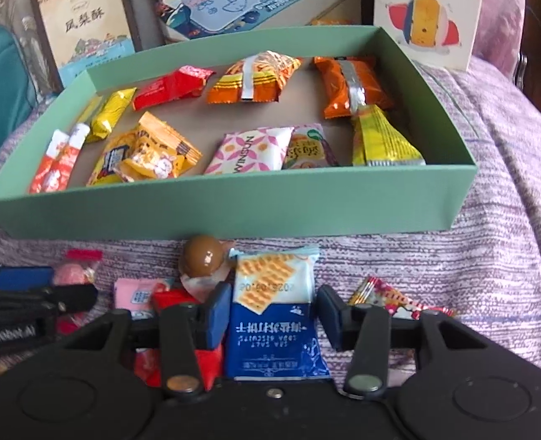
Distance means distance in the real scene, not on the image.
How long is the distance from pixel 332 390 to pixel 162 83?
32.4 centimetres

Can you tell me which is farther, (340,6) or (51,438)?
(340,6)

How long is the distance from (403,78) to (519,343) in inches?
9.13

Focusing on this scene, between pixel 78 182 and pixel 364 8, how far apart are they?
0.428 meters

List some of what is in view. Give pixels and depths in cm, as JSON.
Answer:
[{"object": "duck box", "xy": [428, 1], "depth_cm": 27.0}, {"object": "blue-and-white cracker packet", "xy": [274, 289], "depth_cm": 13.9}, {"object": "patterned packet", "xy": [395, 299], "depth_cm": 15.1}, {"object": "brown chocolate ball", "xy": [205, 256], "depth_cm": 17.7}]

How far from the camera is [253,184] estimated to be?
159 millimetres

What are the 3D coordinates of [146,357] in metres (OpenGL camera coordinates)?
(-0.061, -0.067, -0.133)

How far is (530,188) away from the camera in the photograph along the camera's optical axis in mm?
187

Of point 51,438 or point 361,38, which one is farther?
point 361,38

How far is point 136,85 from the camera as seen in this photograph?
349 millimetres

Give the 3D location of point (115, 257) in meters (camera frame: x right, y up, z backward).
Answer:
(-0.112, -0.027, -0.203)

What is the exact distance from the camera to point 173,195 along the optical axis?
6.63 inches

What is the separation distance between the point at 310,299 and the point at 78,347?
0.097m

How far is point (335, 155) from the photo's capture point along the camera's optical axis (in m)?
0.232

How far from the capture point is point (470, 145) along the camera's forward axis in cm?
22.8

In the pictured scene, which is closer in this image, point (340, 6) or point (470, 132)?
point (470, 132)

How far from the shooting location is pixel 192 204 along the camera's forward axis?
17.4 cm

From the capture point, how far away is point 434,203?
0.535ft
